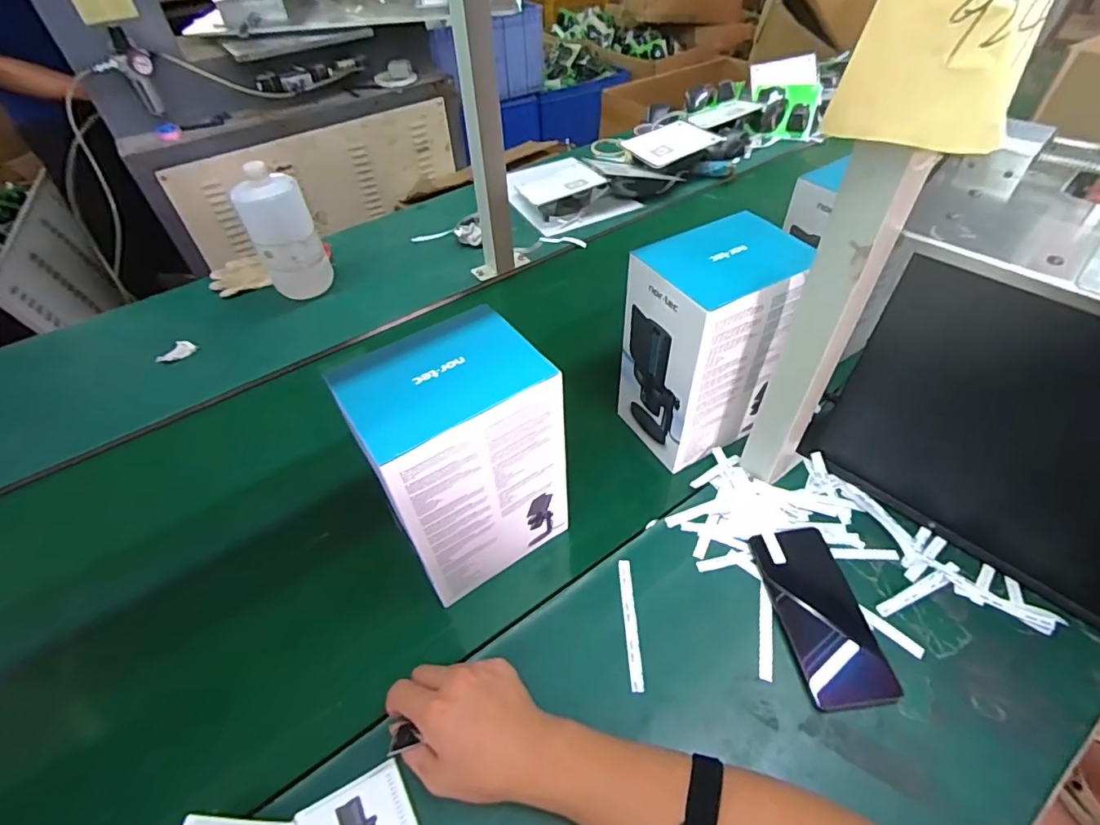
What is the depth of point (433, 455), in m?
0.424
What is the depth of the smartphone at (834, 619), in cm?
49.0
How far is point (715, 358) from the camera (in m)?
0.511
